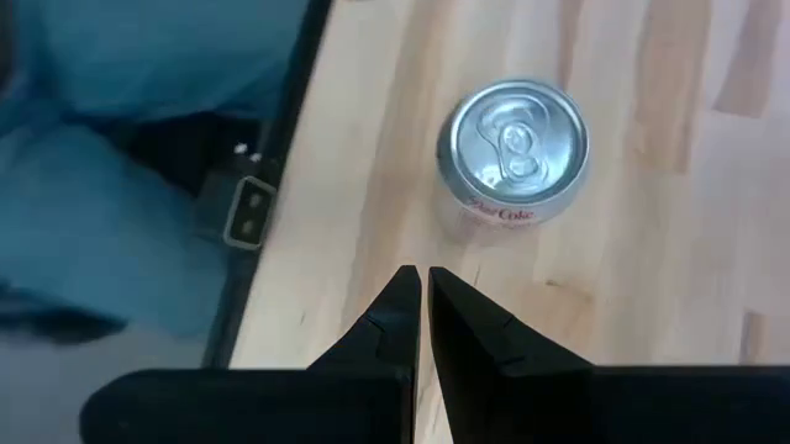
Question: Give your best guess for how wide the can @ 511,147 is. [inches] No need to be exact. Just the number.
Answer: 2

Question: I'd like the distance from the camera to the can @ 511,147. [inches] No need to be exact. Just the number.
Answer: 6

